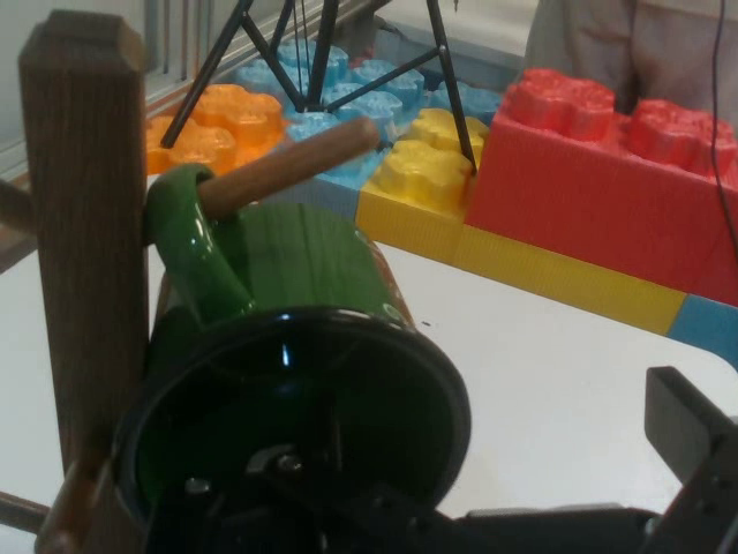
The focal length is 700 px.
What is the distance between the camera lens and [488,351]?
0.58 metres

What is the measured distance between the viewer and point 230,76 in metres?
1.13

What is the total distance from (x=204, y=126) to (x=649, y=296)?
0.65 metres

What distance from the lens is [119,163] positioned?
159 millimetres

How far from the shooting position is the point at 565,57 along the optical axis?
3.432ft

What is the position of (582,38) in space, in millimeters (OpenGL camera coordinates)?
(305, 341, -1010)

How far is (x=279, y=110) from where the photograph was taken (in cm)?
104.8

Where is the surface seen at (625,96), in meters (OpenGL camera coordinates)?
(0.381, 0.268, -1.049)

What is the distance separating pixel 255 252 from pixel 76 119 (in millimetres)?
59

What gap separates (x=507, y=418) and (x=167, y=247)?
39.9 centimetres

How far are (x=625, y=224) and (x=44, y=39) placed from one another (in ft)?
2.76

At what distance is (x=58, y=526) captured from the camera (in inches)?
6.07

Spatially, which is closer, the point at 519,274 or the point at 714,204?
the point at 714,204

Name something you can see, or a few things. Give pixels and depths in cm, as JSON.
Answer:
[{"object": "peg", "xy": [290, 167], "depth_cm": 17.2}, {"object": "post", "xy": [84, 231], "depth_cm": 16.5}, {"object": "green mug", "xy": [302, 283], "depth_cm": 18.3}]

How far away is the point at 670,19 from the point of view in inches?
36.18

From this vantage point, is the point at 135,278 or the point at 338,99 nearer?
the point at 135,278

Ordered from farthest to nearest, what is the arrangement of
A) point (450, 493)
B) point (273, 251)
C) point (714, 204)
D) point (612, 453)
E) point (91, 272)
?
point (714, 204), point (612, 453), point (450, 493), point (273, 251), point (91, 272)

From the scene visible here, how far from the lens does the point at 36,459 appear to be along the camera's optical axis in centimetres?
42.8
